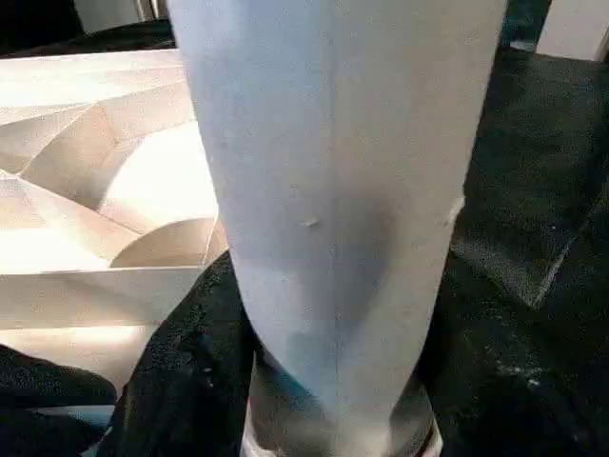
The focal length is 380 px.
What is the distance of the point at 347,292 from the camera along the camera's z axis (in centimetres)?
6.2

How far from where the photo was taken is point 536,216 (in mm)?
205

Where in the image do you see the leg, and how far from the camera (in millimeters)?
(332, 189), 52 millimeters

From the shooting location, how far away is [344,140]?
4.8 cm

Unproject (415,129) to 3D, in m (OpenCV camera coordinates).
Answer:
(0.014, -0.013, 0.048)

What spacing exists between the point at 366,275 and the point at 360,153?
0.021 meters

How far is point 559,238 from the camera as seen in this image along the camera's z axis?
0.191 metres

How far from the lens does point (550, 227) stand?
0.648 ft

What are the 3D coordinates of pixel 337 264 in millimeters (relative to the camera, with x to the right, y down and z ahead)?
(5, 5, 59)

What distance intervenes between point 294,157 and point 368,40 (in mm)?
16

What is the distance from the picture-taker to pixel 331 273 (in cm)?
6.0

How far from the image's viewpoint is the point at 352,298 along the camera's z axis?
63mm

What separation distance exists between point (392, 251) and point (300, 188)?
1.8cm

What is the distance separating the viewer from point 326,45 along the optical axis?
4.2cm
